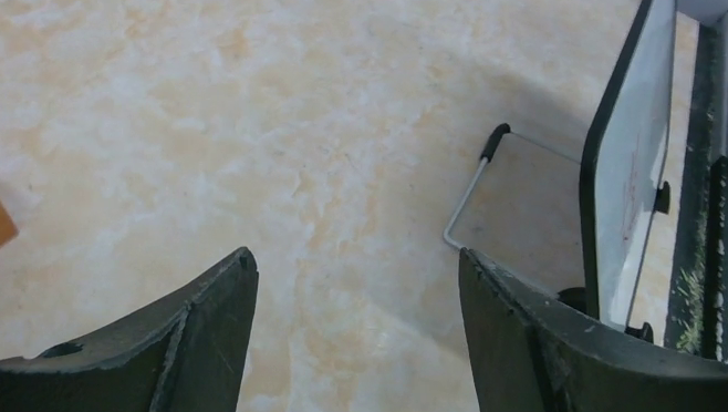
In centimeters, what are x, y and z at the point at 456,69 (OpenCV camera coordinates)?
(9.9, -14.7, 51.1)

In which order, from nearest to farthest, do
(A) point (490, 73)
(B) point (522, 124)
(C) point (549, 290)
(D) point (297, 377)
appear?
(D) point (297, 377), (C) point (549, 290), (B) point (522, 124), (A) point (490, 73)

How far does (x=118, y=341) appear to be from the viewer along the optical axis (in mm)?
77

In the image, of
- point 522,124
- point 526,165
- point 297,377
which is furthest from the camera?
point 522,124

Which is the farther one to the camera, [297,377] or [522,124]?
[522,124]

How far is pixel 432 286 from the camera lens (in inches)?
13.90

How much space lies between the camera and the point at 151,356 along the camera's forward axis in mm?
73

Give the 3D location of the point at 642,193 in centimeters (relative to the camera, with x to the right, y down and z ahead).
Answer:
(19.2, -0.9, 32.9)

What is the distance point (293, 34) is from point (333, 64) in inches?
2.23

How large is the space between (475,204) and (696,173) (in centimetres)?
28.7

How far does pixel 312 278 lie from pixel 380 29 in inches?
12.31

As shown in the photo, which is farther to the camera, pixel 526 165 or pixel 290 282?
pixel 526 165

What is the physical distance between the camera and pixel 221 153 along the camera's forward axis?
380 mm

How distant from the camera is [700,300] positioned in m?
0.422

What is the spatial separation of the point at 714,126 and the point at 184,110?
23.56 inches

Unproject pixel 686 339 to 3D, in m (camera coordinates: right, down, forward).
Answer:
(0.266, 0.110, 0.396)

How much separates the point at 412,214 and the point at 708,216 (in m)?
0.321

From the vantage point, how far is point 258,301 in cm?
31.7

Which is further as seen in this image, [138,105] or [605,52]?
[605,52]

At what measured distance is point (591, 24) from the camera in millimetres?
630

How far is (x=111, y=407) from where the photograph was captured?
0.061 m

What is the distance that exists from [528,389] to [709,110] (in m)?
0.657

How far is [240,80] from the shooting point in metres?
0.430
